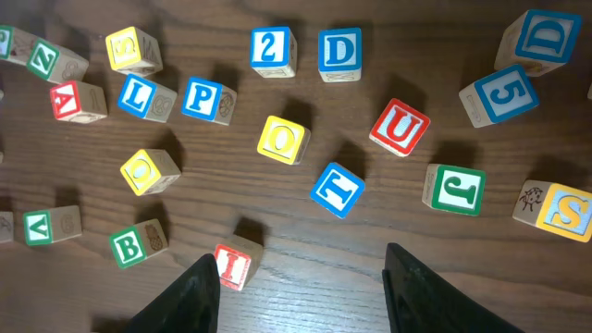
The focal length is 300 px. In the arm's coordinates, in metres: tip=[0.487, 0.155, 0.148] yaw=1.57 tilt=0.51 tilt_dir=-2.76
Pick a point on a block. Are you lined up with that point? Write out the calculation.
Block: at (537, 44)
Spot straight below the gripper: (333, 215)
Offset right in the image: about 0.132 m
Offset up in the image: about 0.114 m
Image right, in the arm's axes = (cos(yaw), sin(yaw)) = (cos(1.57), sin(1.57)) = (0.001, 1.000)
Image up, in the arm's axes = (-sin(yaw), cos(yaw)) = (-1.000, 0.001)
Move = offset right * image right + offset up * image up = 0.132 * (0.001, 1.000) + 0.114 * (-1.000, 0.001) = (-0.114, 0.132) m
Goal = tip + move = (0.487, 0.155) + (-0.114, 0.132) = (0.373, 0.287) m
Length of the move = sqrt((-0.114)^2 + 0.132^2) = 0.174 m
Lined up (within 0.02 m)? 0.174 >= 0.02, so no
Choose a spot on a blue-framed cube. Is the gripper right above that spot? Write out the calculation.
Blue-framed cube: at (339, 186)
Spot straight below the gripper: (333, 215)
Offset right in the image: about 0.008 m
Offset up in the image: about 0.025 m
Image right, in the arm's axes = (cos(yaw), sin(yaw)) = (cos(1.57), sin(1.57)) = (0.001, 1.000)
Image up, in the arm's axes = (-sin(yaw), cos(yaw)) = (-1.000, 0.001)
Move = offset right * image right + offset up * image up = 0.008 * (0.001, 1.000) + 0.025 * (-1.000, 0.001) = (-0.025, 0.008) m
Goal = tip + move = (0.487, 0.155) + (-0.025, 0.008) = (0.462, 0.163) m
Length of the move = sqrt((-0.025)^2 + 0.008^2) = 0.026 m
Lined up (within 0.02 m)? 0.026 >= 0.02, so no
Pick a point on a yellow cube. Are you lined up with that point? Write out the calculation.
Yellow cube: at (287, 135)
Spot straight below the gripper: (333, 215)
Offset right in the image: about -0.030 m
Offset up in the image: about 0.062 m
Image right, in the arm's axes = (cos(yaw), sin(yaw)) = (cos(1.57), sin(1.57)) = (0.001, 1.000)
Image up, in the arm's axes = (-sin(yaw), cos(yaw)) = (-1.000, 0.001)
Move = offset right * image right + offset up * image up = -0.030 * (0.001, 1.000) + 0.062 * (-1.000, 0.001) = (-0.062, -0.030) m
Goal = tip + move = (0.487, 0.155) + (-0.062, -0.030) = (0.425, 0.125) m
Length of the move = sqrt((-0.062)^2 + (-0.030)^2) = 0.069 m
Lined up (within 0.02 m)? 0.069 >= 0.02, so no
